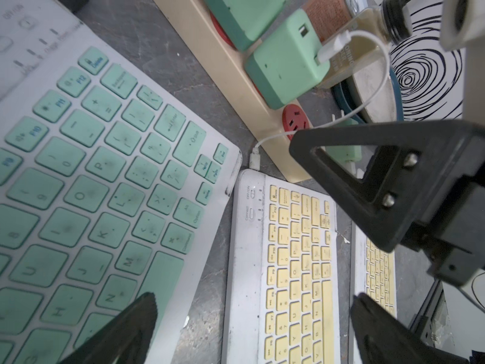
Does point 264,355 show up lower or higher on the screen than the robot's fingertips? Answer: lower
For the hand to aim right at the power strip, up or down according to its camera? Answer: up
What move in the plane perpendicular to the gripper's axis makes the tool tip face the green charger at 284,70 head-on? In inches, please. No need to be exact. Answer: 1 to the right; 4 up
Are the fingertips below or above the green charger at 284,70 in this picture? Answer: below
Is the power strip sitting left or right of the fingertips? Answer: left
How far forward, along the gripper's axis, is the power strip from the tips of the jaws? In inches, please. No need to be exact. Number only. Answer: 4
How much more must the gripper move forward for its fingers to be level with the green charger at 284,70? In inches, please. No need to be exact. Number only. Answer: 3
